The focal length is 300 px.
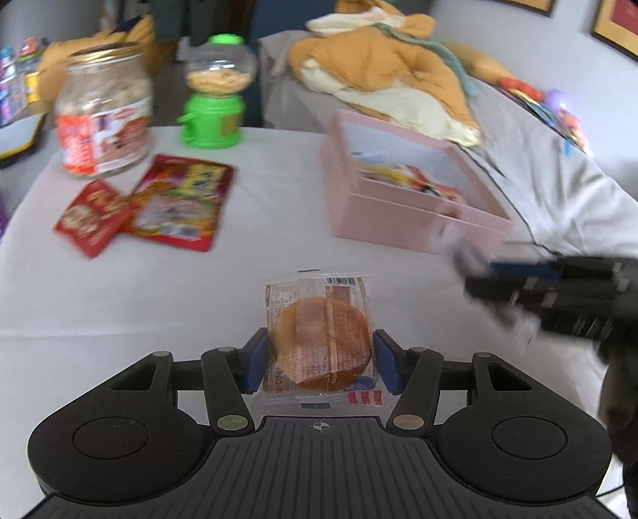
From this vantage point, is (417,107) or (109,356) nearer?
(109,356)

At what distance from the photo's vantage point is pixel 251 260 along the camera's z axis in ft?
0.771

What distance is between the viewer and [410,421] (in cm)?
6.1

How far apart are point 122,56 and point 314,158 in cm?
27.9

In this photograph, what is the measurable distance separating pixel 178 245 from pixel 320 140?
0.987 ft

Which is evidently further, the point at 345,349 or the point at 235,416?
the point at 345,349

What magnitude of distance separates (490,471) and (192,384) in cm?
8.6

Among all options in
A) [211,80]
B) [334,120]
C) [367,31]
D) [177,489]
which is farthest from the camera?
[367,31]

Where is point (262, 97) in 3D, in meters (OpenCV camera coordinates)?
(-0.293, -0.850, 1.333)

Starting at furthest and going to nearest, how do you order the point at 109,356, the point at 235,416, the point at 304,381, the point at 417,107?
1. the point at 417,107
2. the point at 109,356
3. the point at 304,381
4. the point at 235,416

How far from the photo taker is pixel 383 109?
79.3 cm

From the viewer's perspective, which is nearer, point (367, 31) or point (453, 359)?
point (453, 359)

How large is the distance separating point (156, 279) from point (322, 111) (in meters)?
0.824

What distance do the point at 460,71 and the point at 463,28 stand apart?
1.939 ft

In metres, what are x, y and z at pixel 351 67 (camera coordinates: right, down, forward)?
(0.101, -0.655, 0.835)

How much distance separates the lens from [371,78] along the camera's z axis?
81.5 centimetres

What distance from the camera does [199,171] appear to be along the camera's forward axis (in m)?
0.274

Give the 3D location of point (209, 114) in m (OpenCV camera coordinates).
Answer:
(-0.136, -0.184, 0.316)

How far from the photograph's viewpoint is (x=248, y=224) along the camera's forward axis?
0.263 metres

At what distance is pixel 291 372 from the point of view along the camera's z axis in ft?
0.389

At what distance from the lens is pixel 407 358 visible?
0.310ft

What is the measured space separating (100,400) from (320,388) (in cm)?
8.8

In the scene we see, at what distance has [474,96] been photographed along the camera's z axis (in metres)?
0.904
